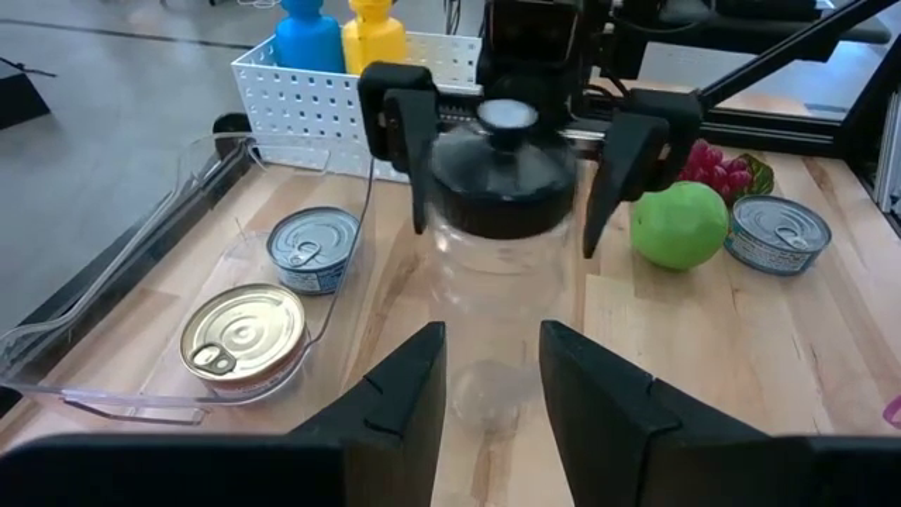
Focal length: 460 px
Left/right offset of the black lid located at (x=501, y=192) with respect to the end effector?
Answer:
right 0.8 centimetres
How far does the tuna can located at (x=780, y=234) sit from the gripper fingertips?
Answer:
43.8 centimetres
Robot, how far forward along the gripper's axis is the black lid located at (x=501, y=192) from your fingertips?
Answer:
8.3 centimetres
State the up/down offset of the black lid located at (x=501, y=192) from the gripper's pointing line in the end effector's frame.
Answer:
up 1.8 centimetres
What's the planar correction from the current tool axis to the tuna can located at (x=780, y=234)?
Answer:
right 29.8 centimetres, down 7.0 centimetres
